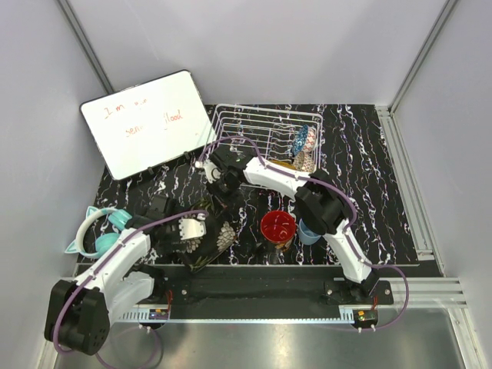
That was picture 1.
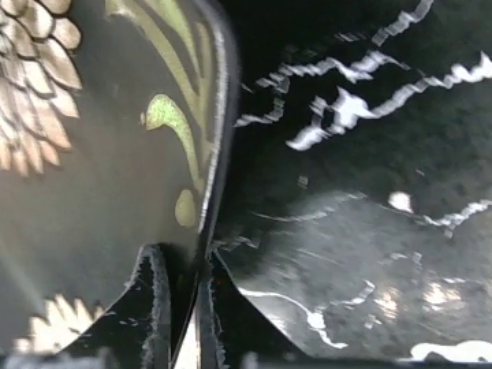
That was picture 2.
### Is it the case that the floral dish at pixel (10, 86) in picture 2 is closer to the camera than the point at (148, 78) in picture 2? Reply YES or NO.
NO

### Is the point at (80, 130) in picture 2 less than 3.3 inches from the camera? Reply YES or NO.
NO

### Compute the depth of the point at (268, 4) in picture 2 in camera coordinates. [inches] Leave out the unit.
6.0

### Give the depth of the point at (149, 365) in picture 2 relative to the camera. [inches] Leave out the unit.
2.7

